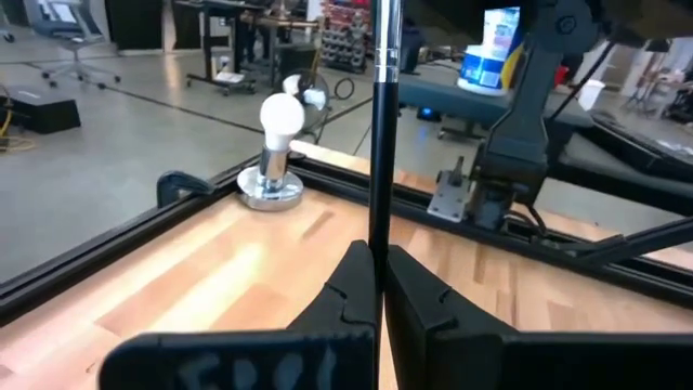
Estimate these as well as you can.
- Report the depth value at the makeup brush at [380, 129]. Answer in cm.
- 9.0cm
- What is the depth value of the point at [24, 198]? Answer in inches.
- 70.2in
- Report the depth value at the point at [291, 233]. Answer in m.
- 0.458m
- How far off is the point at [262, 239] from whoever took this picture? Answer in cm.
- 43.5cm
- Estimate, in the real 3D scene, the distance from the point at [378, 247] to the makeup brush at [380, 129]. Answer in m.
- 0.033m
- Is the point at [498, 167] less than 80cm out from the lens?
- yes
